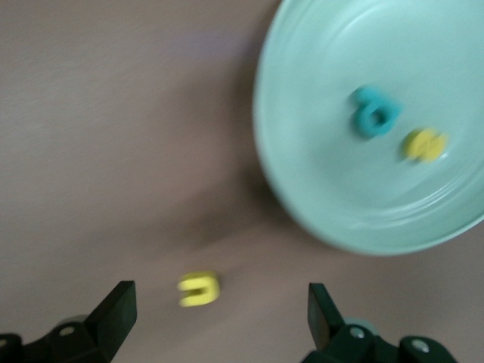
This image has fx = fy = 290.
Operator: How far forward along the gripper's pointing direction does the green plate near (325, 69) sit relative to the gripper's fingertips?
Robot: about 2.7cm
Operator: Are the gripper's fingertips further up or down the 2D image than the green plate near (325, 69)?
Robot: down
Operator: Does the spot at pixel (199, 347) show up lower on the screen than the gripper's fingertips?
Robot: yes
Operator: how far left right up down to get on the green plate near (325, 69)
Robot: 6.1cm to the right, 12.6cm up
